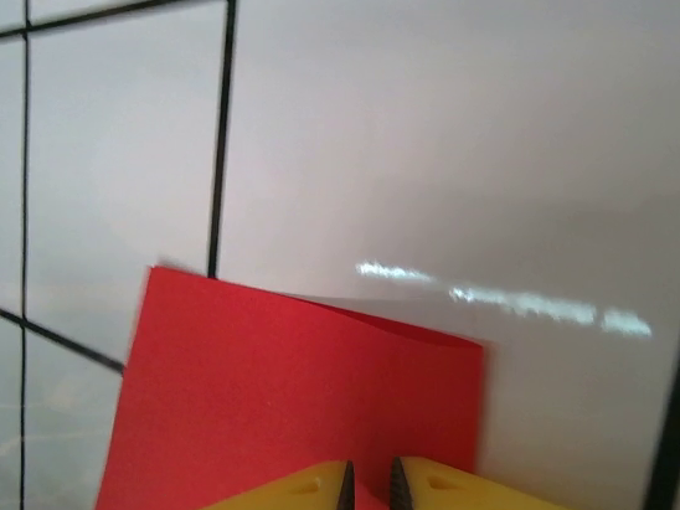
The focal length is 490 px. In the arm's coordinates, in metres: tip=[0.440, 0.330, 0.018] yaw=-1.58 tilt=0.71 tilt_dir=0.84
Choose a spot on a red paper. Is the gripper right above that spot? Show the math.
Red paper: pixel (292, 386)
Where the gripper would land: (382, 479)
Offset right in the picture ≈ -0.022 m
Offset up in the picture ≈ 0.017 m
Picture right, in the arm's axes = (cos(yaw), sin(yaw)) = (cos(-1.58), sin(-1.58)) = (-0.009, -1.000)
Picture up, in the arm's axes = (-sin(yaw), cos(yaw)) = (1.000, -0.009)
Move = offset right × picture right + offset up × picture up = -0.022 × (-0.009, -1.000) + 0.017 × (1.000, -0.009) = (0.017, 0.022) m
New position = tip + move = (0.440, 0.330) + (0.017, 0.022) = (0.457, 0.352) m
Distance to move = √(0.017² + 0.022²) = 0.028 m
Lined up (within 0.02 m)? 0.028 ≥ 0.02, so no
